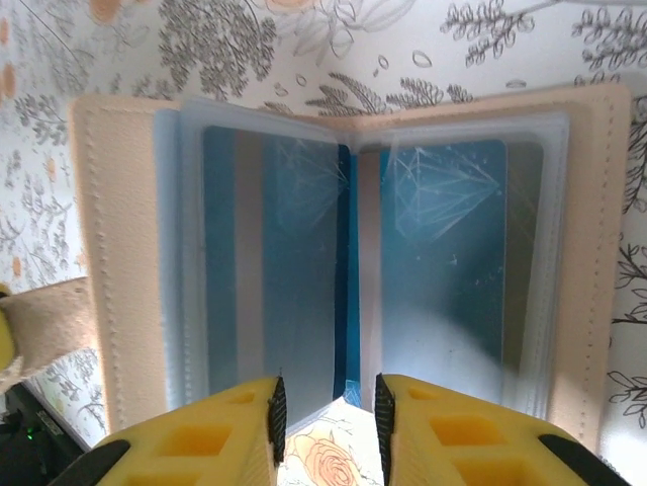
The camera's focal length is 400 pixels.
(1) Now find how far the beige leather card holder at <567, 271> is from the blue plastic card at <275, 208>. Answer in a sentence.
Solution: distance from the blue plastic card at <275, 208> to the beige leather card holder at <567, 271> is roughly 0.078 metres
